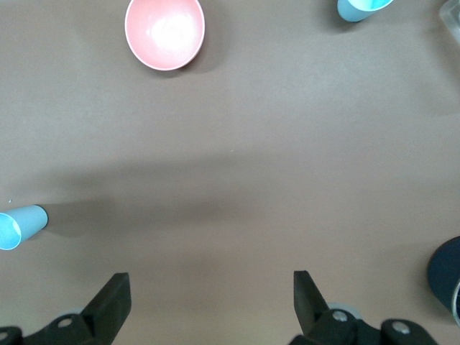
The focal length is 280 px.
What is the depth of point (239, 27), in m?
0.48
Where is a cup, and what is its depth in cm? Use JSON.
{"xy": [19, 223], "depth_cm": 53.2}
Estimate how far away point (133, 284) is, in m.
0.62
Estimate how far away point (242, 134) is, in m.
0.52
